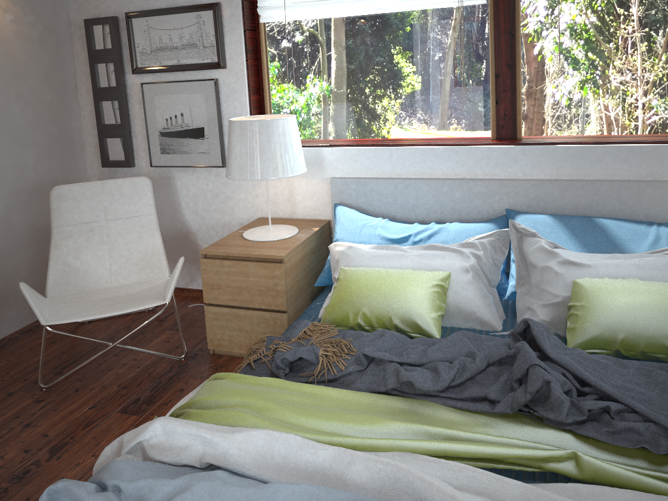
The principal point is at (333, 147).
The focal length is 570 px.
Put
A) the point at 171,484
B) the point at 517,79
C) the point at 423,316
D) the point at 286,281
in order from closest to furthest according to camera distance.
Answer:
the point at 171,484 < the point at 423,316 < the point at 286,281 < the point at 517,79

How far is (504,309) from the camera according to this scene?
2.32m

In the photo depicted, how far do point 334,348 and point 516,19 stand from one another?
1771mm

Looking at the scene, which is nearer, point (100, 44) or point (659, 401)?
point (659, 401)

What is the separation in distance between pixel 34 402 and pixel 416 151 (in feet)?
6.67

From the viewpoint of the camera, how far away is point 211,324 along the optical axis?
267 centimetres

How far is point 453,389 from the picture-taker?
1.61 metres

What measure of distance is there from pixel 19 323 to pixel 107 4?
73.7 inches

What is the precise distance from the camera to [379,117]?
3062 mm

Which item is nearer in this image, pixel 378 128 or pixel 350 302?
pixel 350 302

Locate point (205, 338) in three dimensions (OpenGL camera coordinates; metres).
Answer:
(-0.65, -0.97, -2.89)

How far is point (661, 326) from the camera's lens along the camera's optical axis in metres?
1.83

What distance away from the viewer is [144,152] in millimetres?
3439

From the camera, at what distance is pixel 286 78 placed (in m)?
3.21

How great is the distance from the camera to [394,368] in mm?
1684

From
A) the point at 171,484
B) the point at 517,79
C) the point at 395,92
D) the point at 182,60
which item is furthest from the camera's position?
the point at 182,60

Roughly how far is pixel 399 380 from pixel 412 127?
160cm

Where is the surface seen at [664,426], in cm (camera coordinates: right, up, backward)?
(77, -65, -133)

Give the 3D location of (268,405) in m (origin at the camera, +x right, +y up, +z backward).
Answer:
(-0.18, -0.72, -1.58)

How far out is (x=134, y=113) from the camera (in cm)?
342

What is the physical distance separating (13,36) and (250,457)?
8.79ft

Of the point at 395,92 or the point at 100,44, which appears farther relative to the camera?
the point at 100,44

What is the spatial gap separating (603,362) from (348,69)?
1.93 metres
